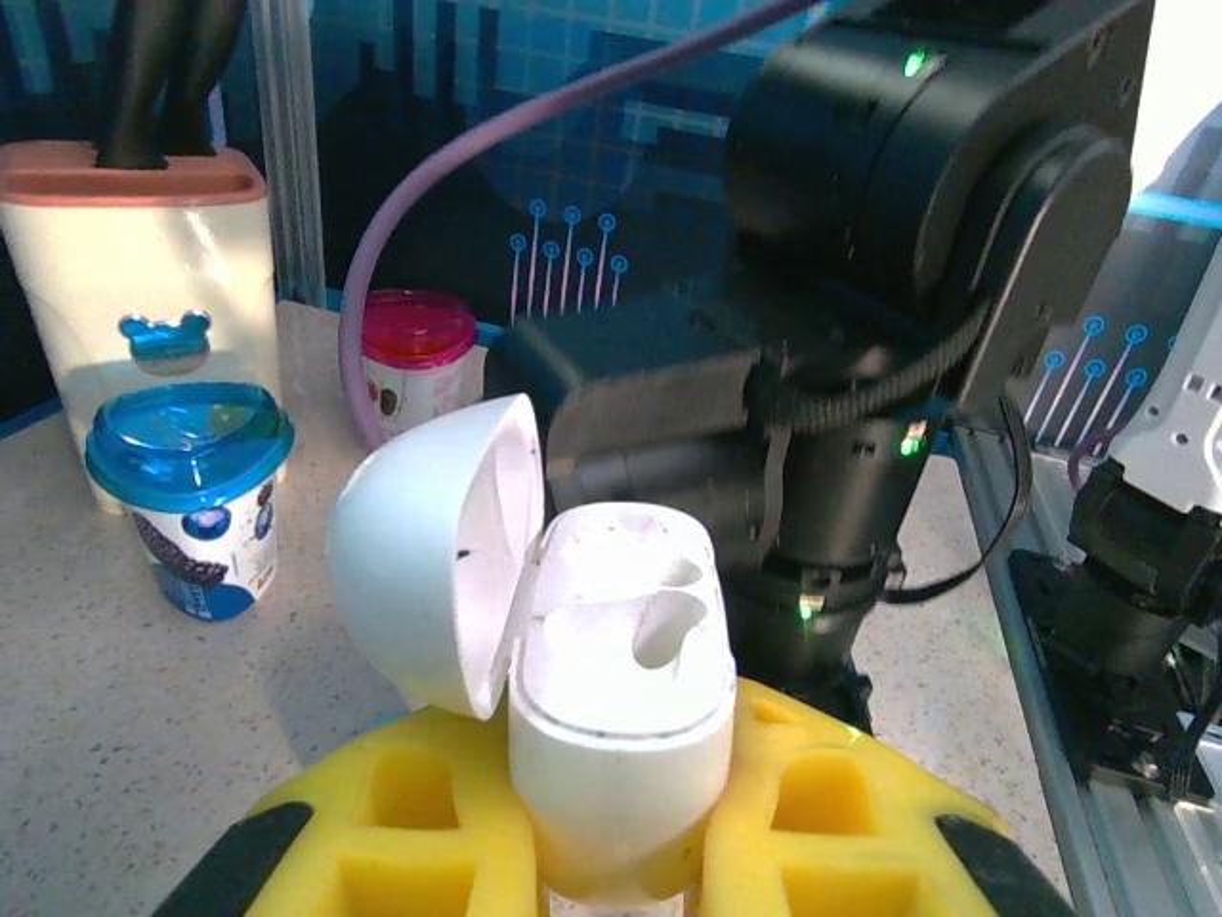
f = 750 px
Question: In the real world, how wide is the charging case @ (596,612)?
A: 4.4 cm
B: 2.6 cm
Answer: A

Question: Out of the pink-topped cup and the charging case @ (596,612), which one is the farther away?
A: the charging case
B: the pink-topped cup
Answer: B

